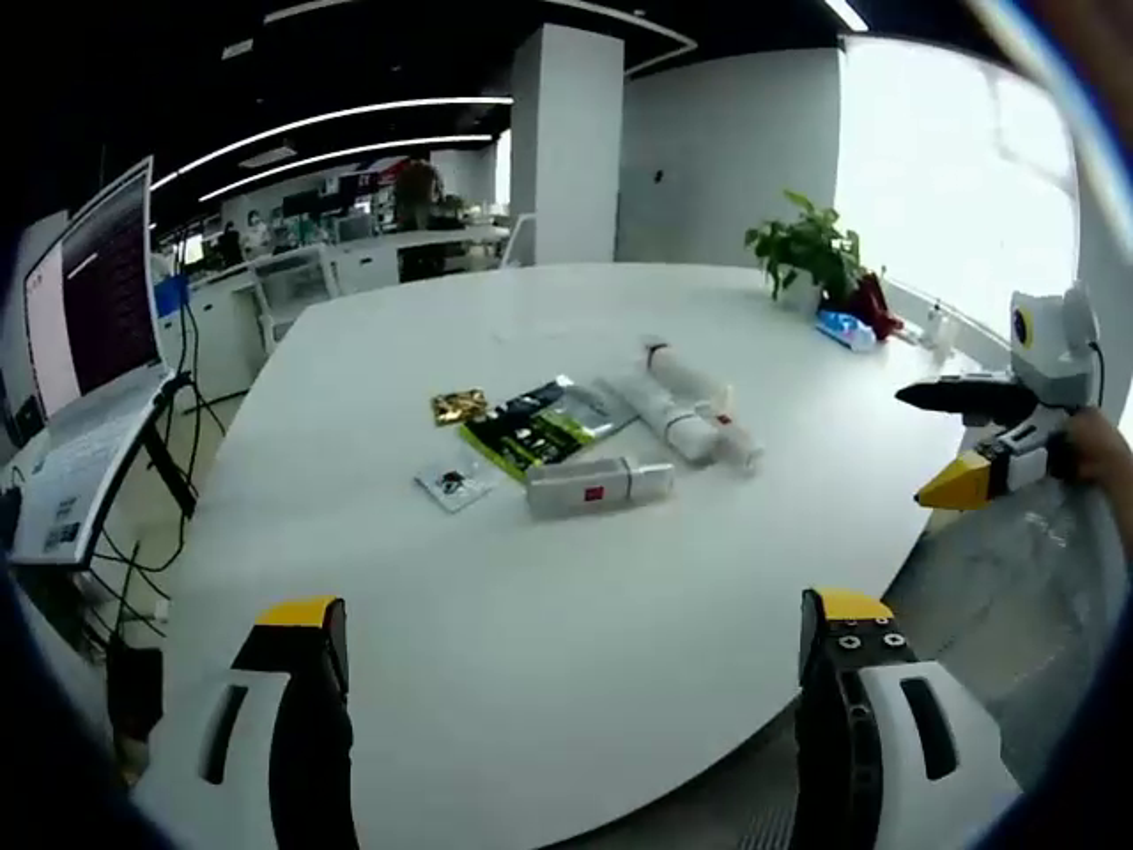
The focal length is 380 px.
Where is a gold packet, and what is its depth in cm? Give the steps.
Position in the image: (454, 408)
Edge pixels: (432, 412), (486, 401)
Span in pixels = √((486 − 432)² + (412 − 401)²) = 55 px
Actual span ≈ 6.5 cm
Depth = focal length × actual span / span in pixels = 380 × 6.5 / 55 = 44.9 cm
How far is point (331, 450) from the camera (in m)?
0.34
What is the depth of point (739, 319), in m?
0.77
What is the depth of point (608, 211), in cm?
275.1
